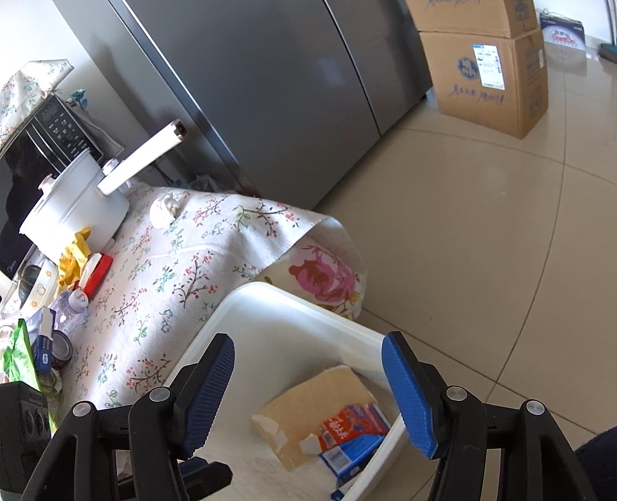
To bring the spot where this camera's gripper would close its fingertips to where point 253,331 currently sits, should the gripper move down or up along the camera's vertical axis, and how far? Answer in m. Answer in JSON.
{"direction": "down", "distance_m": 0.055}

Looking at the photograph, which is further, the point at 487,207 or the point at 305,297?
the point at 487,207

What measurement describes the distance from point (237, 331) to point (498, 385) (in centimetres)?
42.4

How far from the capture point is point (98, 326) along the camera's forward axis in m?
0.293

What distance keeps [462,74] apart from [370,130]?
0.386 meters

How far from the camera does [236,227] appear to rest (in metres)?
0.298

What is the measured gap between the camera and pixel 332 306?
0.369 meters

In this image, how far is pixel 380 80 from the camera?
2.454ft

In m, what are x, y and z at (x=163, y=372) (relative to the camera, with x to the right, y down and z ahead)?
(-0.164, 0.131, 0.254)

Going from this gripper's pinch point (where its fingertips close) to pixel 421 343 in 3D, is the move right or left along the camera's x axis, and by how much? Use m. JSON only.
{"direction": "right", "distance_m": 0.198}

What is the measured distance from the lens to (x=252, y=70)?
46.5 cm

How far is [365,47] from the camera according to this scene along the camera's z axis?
65.9 cm

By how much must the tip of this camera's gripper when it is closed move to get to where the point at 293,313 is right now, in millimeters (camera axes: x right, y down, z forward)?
(-16, 23, 151)

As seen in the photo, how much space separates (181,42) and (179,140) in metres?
0.208

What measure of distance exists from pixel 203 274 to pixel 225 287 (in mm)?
33

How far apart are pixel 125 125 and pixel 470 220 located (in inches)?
42.87

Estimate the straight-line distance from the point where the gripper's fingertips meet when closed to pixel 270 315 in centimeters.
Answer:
19.8

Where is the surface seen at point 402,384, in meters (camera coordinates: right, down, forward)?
(0.033, 0.044, 0.082)

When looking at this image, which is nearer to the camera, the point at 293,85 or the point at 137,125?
the point at 293,85

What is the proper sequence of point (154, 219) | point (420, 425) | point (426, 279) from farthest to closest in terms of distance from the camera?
point (426, 279), point (154, 219), point (420, 425)

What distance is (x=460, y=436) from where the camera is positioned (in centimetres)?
4.8

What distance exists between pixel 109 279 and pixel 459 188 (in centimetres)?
80.0

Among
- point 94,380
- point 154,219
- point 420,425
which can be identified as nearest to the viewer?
point 420,425

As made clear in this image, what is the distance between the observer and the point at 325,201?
750 millimetres

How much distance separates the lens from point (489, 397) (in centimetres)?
32.5

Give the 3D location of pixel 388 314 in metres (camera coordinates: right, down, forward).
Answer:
(0.152, 0.108, 0.481)

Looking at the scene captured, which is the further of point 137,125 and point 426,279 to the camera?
point 137,125
